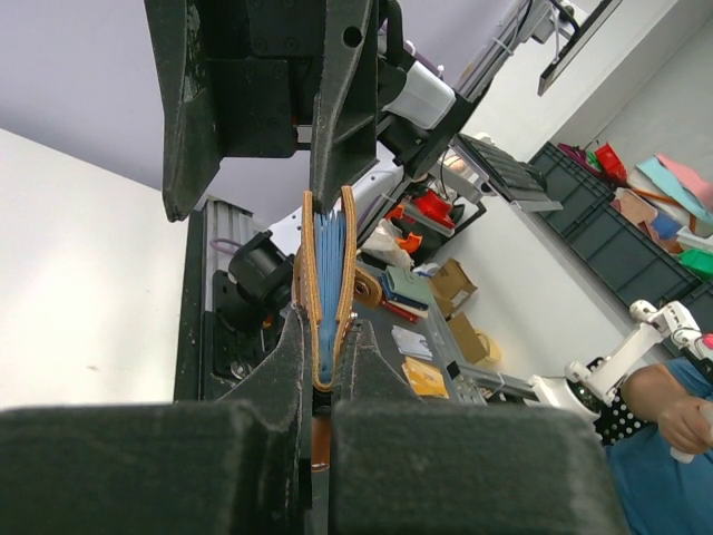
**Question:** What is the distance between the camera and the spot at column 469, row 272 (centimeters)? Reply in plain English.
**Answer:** The spot at column 469, row 272 sits 310 centimeters from the camera.

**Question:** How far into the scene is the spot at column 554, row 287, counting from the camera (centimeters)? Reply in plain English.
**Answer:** The z-distance from the camera to the spot at column 554, row 287 is 257 centimeters.

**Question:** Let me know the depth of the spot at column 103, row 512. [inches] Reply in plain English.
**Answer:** In this image, the depth of the spot at column 103, row 512 is roughly 1 inch.

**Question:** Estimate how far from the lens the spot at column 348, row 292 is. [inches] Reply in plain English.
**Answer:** Measured from the camera, the spot at column 348, row 292 is 5 inches away.

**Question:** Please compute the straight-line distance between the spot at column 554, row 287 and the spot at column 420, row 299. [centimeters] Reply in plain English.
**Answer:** The segment joining the spot at column 554, row 287 and the spot at column 420, row 299 has a length of 193 centimeters.

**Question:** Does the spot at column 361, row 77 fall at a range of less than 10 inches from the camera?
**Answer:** Yes.

